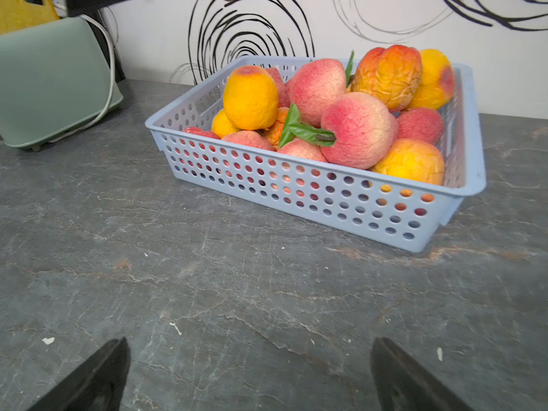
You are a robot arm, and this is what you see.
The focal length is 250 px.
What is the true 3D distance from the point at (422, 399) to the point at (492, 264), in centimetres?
23.2 cm or so.
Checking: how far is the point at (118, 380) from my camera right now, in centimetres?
8.3 cm, roughly.
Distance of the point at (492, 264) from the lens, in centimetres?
Roughly 24.6 cm.
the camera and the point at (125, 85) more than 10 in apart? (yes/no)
yes
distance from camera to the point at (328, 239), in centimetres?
Roughly 27.2 cm.
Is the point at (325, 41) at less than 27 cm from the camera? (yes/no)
no
